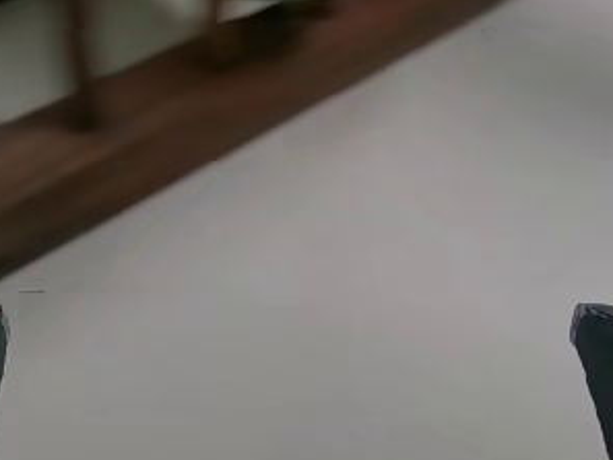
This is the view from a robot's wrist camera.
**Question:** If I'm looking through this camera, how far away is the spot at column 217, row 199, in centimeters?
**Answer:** 21 cm

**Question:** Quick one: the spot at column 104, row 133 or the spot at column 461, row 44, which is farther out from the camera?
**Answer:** the spot at column 461, row 44

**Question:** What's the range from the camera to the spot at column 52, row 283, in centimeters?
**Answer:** 19 cm

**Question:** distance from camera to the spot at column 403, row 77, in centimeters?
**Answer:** 26 cm

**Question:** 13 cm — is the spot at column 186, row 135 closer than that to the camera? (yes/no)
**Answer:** no

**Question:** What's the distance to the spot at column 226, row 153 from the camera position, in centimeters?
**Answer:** 22 cm

